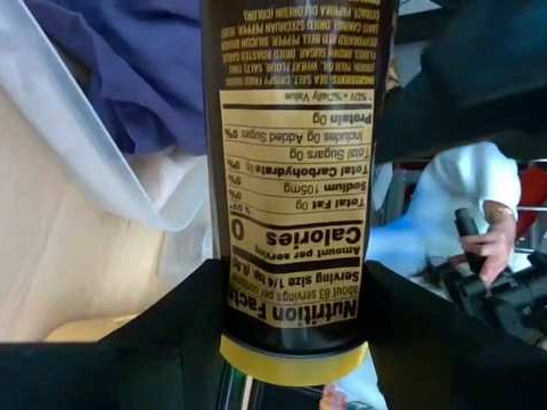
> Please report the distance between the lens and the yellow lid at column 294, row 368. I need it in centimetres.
I'd say 8.7 cm.
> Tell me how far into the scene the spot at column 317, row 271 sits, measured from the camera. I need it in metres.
0.084 m.
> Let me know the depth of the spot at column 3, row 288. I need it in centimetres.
The spot at column 3, row 288 sits about 19.6 cm away.
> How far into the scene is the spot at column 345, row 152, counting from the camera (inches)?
I'd estimate 3.1 in.
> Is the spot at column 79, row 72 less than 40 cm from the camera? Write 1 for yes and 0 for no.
1
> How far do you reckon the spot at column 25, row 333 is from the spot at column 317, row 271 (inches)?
The distance is about 8.2 in.
